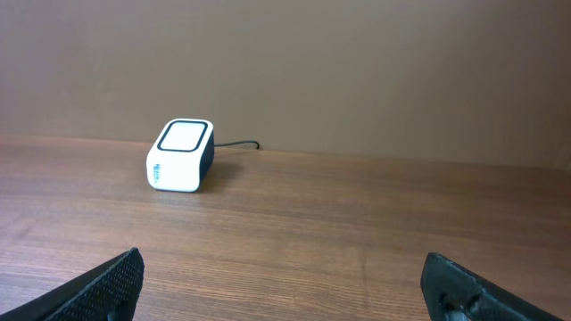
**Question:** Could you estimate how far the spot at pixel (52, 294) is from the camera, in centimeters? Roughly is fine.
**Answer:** 6 centimeters, roughly.

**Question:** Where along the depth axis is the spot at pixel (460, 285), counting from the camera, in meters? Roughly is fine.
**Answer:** Depth: 0.08 meters.

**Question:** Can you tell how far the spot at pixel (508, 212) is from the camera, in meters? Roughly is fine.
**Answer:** 0.45 meters.

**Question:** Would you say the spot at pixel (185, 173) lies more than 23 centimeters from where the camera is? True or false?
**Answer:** true

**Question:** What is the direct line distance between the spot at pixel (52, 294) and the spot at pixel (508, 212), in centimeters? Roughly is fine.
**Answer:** About 56 centimeters, straight-line.

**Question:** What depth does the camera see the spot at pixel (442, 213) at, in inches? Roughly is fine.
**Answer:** About 17 inches from the camera.

